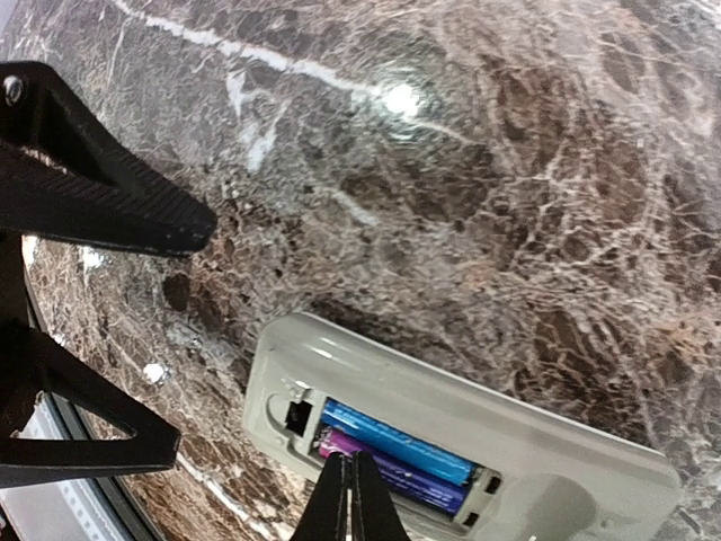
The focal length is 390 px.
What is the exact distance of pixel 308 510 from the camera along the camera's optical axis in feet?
0.216

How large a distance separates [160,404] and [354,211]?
125mm

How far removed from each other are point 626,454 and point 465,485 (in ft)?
0.143

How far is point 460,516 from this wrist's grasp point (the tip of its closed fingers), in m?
0.033

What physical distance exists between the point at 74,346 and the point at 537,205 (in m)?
0.241

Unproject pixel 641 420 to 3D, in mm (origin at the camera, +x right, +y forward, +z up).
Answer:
(84, 83, -43)

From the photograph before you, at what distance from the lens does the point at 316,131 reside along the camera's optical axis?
11.8 cm

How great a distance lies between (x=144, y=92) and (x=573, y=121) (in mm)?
175

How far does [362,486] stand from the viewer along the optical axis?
0.074 m

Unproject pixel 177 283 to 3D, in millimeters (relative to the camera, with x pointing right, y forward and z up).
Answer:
(-69, 145, -5)

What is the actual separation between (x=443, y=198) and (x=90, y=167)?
9.0 cm

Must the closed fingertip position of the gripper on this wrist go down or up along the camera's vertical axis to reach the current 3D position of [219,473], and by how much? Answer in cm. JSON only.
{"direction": "down", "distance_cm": 3.5}

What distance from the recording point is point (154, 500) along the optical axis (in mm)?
167

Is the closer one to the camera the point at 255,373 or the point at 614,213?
the point at 614,213

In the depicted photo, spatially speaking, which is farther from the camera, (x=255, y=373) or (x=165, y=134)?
(x=165, y=134)

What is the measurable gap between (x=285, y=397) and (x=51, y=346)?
0.094 metres

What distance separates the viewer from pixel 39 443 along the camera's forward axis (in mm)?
80

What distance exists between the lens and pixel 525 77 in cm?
9.2

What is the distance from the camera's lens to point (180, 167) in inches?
5.58

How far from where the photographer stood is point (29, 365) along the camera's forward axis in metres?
0.101

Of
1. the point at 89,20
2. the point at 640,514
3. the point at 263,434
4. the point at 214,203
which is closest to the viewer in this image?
the point at 640,514

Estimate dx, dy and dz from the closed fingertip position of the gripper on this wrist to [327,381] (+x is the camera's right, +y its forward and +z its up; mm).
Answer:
(-6, 5, 23)

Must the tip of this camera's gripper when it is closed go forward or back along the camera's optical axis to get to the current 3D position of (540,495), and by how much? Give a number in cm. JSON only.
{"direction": "back", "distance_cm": 1.7}

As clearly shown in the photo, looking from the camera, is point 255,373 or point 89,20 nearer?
point 255,373

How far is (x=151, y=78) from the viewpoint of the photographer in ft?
0.491

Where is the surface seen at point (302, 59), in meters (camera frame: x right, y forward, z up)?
(-0.016, 0.118, 0.073)

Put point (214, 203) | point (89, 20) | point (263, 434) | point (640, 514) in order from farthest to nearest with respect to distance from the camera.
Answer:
point (89, 20)
point (214, 203)
point (263, 434)
point (640, 514)
